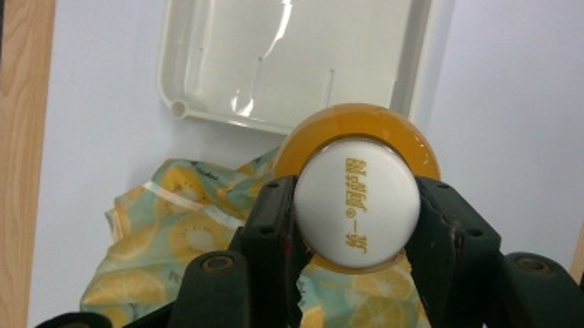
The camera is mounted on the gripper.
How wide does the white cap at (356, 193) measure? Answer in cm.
Around 3.1 cm across.
